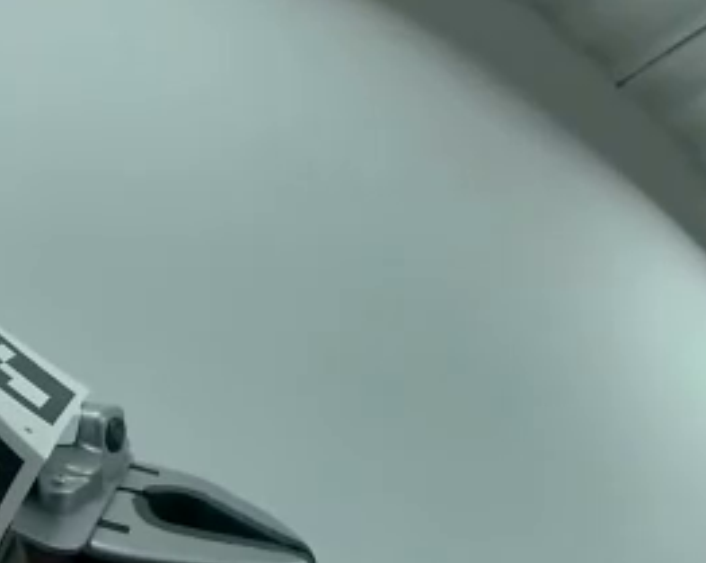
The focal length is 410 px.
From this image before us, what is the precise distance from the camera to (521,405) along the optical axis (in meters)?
0.716

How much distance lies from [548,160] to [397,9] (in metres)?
0.508

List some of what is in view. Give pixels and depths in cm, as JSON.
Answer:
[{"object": "plain white wall", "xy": [397, 224], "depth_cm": 74.6}]

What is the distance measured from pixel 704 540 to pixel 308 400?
1305 millimetres

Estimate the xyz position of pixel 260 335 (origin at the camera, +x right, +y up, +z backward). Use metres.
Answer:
(-0.141, -0.078, -0.619)

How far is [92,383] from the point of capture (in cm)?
53.2

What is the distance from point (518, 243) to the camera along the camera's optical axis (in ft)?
2.708

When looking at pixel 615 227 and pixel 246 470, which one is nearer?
pixel 246 470

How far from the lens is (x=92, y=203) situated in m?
0.607

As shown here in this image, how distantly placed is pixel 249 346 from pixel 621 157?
1151mm

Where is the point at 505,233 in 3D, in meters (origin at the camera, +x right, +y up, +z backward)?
(0.313, 0.111, -0.822)

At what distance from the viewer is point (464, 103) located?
892mm

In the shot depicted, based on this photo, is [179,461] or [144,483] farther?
[179,461]

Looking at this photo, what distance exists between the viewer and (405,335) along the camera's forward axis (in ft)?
2.257

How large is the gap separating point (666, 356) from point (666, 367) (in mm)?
32

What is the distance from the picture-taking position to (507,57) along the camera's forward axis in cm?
99.7

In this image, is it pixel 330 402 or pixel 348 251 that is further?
pixel 348 251

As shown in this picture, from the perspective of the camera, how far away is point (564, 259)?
859 millimetres
